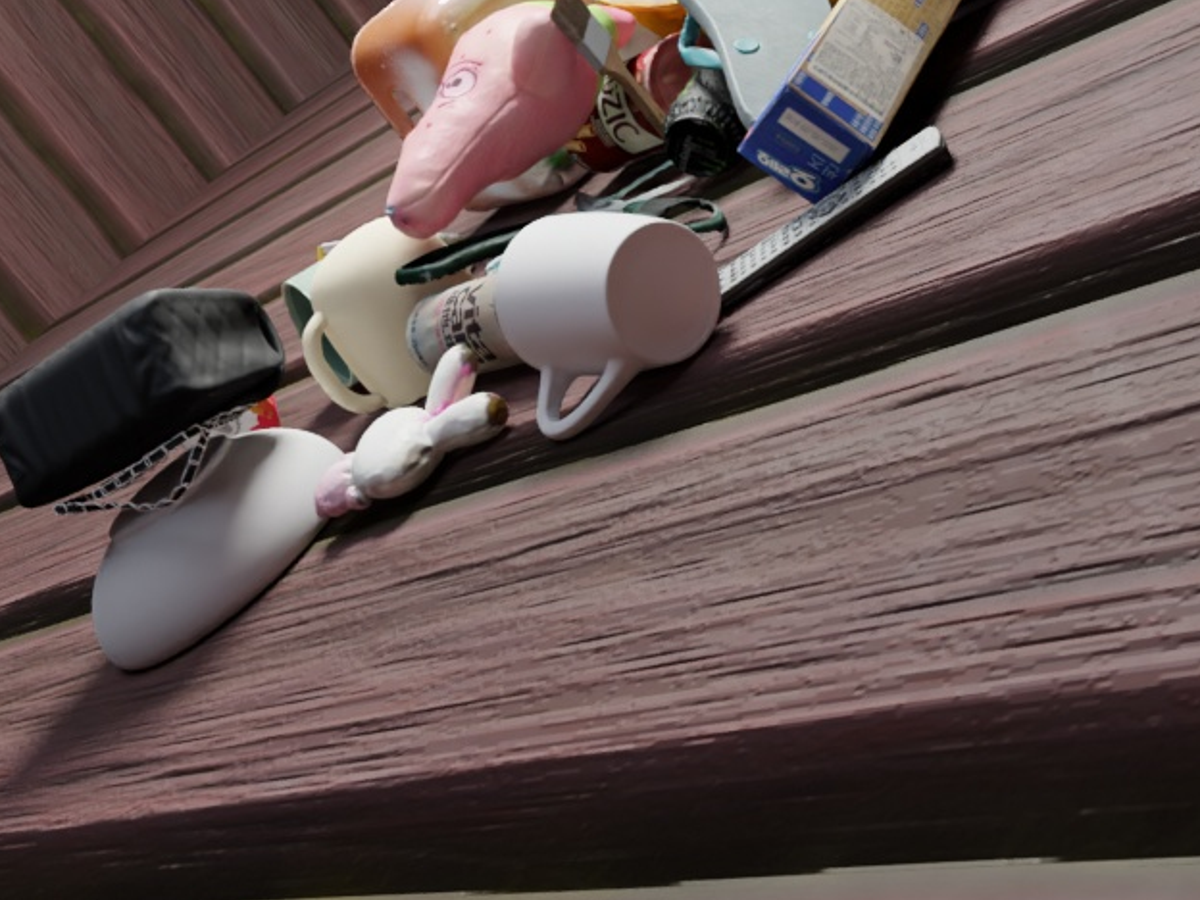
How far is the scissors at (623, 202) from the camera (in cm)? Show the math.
Opposite edges: (395, 271), (728, 221)
True span parallel to the image plane: about 19.7 cm
Apparent span = sqrt((728 - 395)^2 + (271 - 221)^2) = 337 px
Focal length: about 1760 px
Distance = focal length * true span / apparent span = 1760 * 19.7 / 337 = 102.9 cm
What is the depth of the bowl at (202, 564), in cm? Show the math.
Opposite edges: (93, 630), (344, 452)
True span parallel to the image plane: about 18.0 cm
Apparent span = sqrt((344 - 93)^2 + (630 - 452)^2) = 308 px
Distance = focal length * true span / apparent span = 1760 * 18.0 / 308 = 102.9 cm
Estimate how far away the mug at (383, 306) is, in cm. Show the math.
Opposite edges: (399, 229), (338, 406)
True span parallel to the image plane: about 11.7 cm
Apparent span = sqrt((399 - 338)^2 + (406 - 229)^2) = 187 px
Distance = focal length * true span / apparent span = 1760 * 11.7 / 187 = 110.1 cm
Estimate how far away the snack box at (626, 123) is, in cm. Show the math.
Opposite edges: (671, 37), (597, 173)
True span parallel to the image plane: about 10.4 cm
Apparent span = sqrt((671 - 597)^2 + (173 - 37)^2) = 155 px
Distance = focal length * true span / apparent span = 1760 * 10.4 / 155 = 118.1 cm
